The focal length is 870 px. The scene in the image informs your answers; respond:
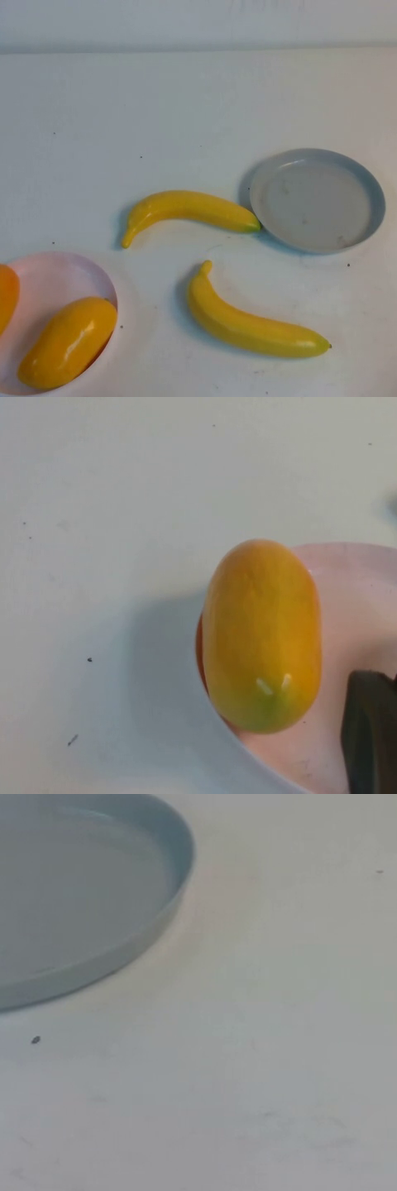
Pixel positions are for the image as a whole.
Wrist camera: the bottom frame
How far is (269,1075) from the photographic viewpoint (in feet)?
1.068

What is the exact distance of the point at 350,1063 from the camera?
326mm

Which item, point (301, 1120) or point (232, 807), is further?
point (232, 807)

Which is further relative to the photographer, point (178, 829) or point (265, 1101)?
point (178, 829)

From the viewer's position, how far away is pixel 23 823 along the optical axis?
1.594 feet

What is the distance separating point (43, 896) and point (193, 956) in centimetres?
9.3

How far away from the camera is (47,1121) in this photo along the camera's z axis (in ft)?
1.041

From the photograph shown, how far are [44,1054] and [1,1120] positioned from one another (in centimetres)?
3.6

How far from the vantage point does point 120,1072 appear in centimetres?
33.4

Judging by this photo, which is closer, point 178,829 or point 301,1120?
point 301,1120

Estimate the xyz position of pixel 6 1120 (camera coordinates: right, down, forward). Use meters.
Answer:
(-0.071, 0.047, 0.320)

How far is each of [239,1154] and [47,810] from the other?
0.872 feet

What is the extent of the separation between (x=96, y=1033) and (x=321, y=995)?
9.4 cm

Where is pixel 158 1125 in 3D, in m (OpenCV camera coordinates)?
(-0.014, 0.048, 0.311)

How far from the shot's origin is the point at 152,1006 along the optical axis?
362 mm

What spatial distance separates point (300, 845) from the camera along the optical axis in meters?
0.451

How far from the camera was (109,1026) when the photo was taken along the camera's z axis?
35.5 cm

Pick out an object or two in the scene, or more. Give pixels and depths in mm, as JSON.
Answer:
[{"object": "grey plate", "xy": [1, 890], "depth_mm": 438}]
